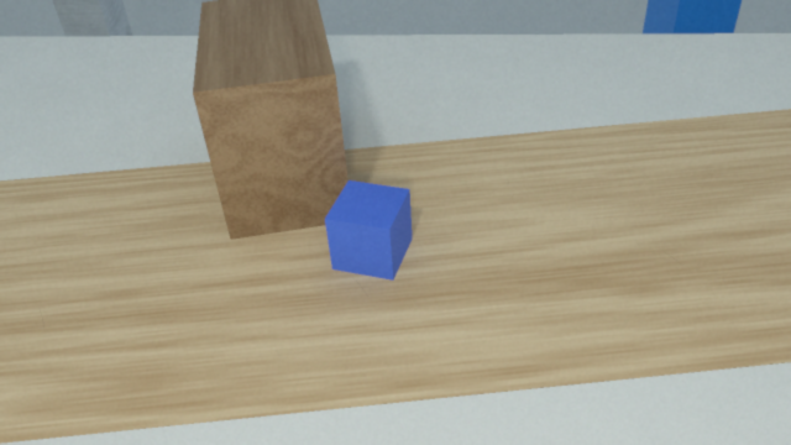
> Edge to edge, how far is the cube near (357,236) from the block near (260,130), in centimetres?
0.8
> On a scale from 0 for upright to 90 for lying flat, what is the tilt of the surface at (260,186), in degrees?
0
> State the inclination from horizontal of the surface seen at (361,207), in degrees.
0
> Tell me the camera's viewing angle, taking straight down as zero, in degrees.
51
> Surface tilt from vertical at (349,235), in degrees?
0
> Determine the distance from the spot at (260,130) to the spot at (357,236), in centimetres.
7.6
